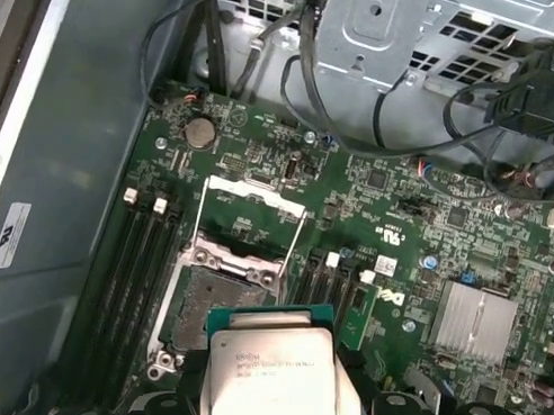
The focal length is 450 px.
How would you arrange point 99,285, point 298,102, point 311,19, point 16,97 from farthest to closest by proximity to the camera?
1. point 298,102
2. point 99,285
3. point 311,19
4. point 16,97

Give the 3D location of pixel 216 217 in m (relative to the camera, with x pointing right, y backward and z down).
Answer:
(-0.041, -0.298, 0.007)

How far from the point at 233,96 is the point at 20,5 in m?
0.176

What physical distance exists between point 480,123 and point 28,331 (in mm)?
322

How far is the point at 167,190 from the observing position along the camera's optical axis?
11.73 inches

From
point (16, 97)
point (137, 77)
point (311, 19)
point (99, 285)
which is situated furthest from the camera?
point (99, 285)

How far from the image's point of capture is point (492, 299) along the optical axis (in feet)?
0.971

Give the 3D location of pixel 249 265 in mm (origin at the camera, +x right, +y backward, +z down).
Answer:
(-18, -290, 38)

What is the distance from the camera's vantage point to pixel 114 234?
0.967ft

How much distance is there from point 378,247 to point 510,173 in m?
0.100

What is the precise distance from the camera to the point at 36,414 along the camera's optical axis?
0.277 metres

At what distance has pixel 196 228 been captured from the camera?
0.283m

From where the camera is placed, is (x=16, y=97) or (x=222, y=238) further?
(x=222, y=238)

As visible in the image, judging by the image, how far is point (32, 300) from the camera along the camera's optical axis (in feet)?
0.744

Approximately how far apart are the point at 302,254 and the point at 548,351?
17.2cm

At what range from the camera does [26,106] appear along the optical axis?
14.9cm

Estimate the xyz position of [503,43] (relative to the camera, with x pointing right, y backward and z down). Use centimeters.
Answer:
(12.5, -25.1, -9.1)

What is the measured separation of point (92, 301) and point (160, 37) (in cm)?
18.0

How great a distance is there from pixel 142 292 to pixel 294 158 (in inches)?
5.28

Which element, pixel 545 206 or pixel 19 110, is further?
pixel 545 206

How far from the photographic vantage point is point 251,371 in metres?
0.155

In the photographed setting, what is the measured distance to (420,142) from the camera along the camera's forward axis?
1.051ft

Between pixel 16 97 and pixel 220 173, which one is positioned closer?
pixel 16 97
